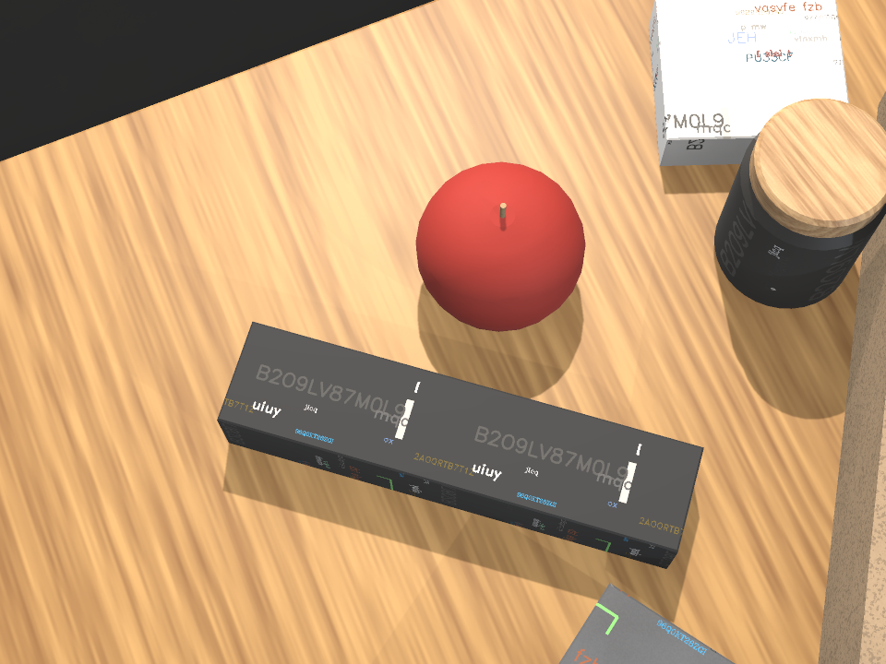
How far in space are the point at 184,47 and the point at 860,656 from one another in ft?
3.109

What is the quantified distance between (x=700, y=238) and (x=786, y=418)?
0.094 metres

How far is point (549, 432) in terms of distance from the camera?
25.65 inches

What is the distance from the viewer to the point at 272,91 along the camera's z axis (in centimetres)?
74.9

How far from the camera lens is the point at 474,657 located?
658 millimetres

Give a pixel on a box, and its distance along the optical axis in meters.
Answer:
(737, 71), 0.718 meters

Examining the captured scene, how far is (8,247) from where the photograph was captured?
0.723 meters

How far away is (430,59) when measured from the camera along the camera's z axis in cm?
75.4

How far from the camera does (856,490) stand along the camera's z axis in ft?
2.098

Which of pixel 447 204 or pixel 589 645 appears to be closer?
pixel 589 645

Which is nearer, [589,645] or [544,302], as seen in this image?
[589,645]

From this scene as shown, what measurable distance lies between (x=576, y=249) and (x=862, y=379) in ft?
0.446

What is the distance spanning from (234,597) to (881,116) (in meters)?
0.372

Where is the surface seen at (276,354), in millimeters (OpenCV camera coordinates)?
(-72, 10, 664)

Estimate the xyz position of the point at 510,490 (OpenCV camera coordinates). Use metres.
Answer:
(0.028, 0.066, 0.643)

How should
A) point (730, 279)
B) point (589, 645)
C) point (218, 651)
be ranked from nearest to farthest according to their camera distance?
point (589, 645), point (218, 651), point (730, 279)

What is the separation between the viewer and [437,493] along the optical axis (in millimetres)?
663

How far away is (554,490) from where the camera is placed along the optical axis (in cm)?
64.3
